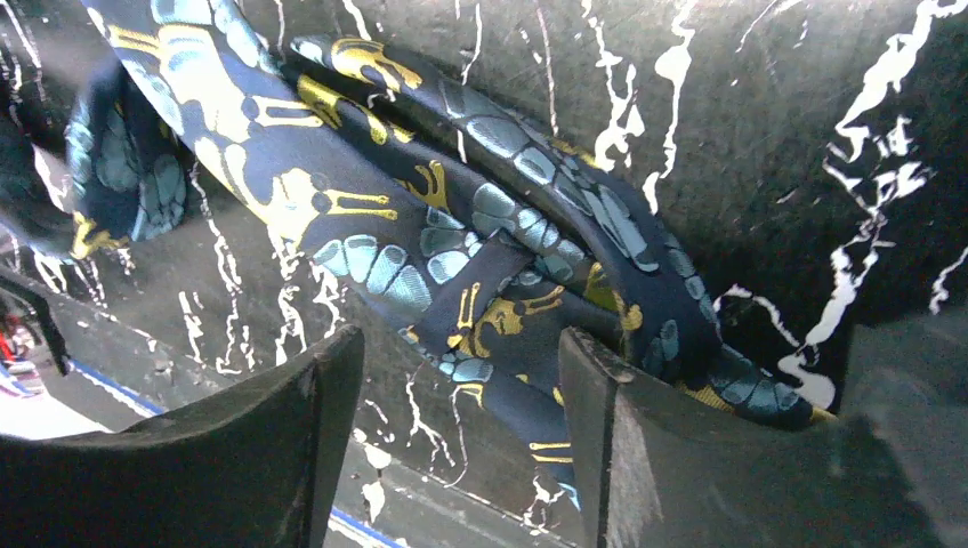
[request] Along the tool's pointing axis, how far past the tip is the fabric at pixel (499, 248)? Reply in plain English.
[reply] The fabric at pixel (499, 248) is 1.3 cm ahead.
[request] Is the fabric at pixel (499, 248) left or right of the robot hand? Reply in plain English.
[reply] The fabric at pixel (499, 248)? right.
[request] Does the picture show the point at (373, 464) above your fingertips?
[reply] No.
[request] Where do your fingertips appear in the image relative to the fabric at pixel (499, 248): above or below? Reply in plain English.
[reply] In the image, the fingertips are below the fabric at pixel (499, 248).
